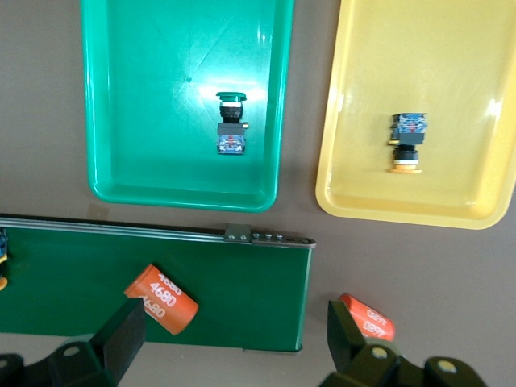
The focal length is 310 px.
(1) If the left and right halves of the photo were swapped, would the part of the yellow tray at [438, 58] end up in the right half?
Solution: no
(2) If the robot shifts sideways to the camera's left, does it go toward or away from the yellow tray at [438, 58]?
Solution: away from
